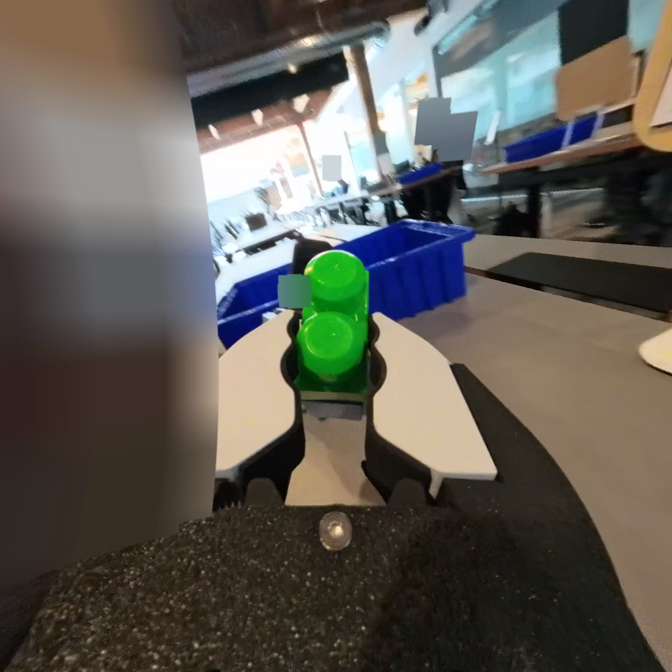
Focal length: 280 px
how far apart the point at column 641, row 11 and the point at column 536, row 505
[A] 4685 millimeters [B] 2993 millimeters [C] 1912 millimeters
A
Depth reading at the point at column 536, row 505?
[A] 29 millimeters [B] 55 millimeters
B
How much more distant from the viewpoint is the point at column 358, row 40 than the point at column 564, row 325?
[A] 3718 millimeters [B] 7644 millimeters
A
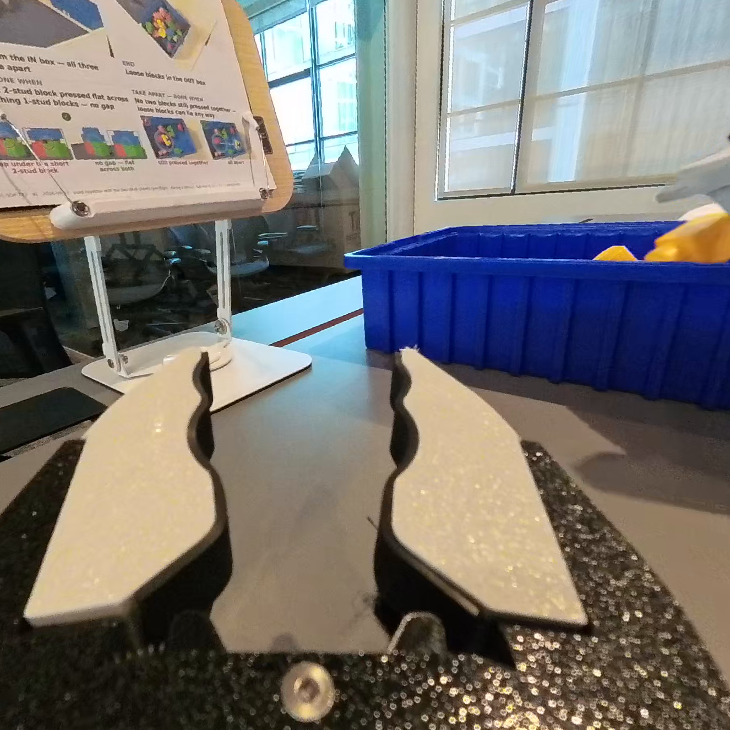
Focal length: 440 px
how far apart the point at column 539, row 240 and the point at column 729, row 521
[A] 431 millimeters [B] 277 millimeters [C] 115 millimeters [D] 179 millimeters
A
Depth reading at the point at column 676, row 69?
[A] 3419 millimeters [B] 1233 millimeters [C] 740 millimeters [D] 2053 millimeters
A
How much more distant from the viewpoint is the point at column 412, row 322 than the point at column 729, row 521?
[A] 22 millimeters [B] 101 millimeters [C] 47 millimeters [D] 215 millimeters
D
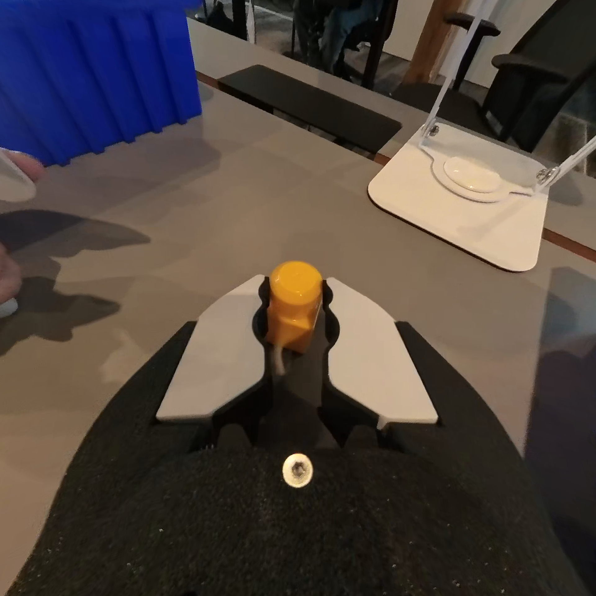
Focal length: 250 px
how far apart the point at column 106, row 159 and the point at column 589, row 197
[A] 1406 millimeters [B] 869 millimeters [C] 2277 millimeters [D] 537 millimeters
D
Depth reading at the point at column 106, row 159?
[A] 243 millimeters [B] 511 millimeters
A
